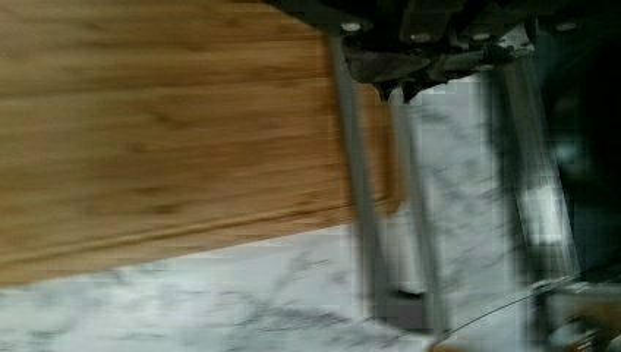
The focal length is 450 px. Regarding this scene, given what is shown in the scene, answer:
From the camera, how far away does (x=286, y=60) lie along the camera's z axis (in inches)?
15.86

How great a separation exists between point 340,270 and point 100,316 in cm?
19.4

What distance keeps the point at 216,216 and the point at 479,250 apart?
10.49 inches

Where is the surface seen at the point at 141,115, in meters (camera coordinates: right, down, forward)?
(-0.137, -0.044, 0.353)

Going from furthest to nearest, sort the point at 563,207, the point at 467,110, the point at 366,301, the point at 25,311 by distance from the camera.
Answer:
the point at 467,110, the point at 563,207, the point at 366,301, the point at 25,311

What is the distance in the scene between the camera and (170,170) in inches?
13.90

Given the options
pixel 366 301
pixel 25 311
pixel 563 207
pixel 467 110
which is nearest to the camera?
pixel 25 311

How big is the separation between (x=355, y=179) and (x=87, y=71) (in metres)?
0.23

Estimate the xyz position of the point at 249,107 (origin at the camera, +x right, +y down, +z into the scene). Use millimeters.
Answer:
(-57, -54, 384)

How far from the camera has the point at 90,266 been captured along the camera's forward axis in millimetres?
326

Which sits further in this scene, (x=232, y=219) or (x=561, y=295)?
(x=561, y=295)

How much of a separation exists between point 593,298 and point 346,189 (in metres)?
0.27

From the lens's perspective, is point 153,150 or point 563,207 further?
point 563,207

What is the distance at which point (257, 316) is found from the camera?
371 millimetres

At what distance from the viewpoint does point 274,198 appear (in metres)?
0.38

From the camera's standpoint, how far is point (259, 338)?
369mm

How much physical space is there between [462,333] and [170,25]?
0.38m

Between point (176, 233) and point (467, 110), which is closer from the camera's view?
point (176, 233)

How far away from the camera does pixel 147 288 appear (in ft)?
1.13

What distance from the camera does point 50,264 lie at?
0.32 m

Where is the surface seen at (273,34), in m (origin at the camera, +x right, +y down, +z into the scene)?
(-0.039, -0.122, 0.404)

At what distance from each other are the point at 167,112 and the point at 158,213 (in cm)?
8.1

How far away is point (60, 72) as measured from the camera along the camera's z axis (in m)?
0.34
